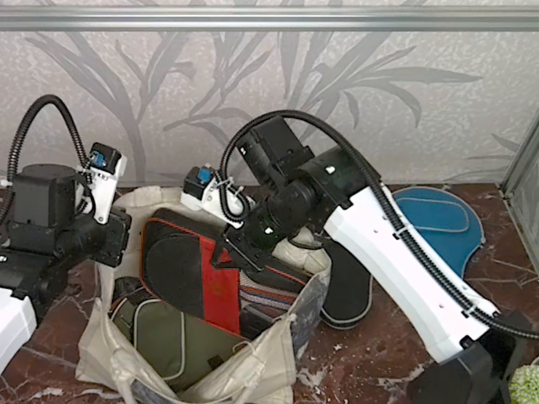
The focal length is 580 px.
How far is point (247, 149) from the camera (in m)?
0.677
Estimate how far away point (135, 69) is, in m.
1.059
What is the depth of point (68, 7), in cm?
95.9
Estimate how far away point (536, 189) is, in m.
1.199
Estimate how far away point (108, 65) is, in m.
1.055
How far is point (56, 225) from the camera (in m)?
0.621
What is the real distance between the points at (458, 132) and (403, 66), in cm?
21.9
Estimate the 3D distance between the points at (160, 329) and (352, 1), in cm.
63.0
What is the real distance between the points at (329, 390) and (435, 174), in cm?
58.8
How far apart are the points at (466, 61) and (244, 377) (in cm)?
74.6
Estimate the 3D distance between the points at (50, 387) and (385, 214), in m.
0.634
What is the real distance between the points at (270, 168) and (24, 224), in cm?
27.9
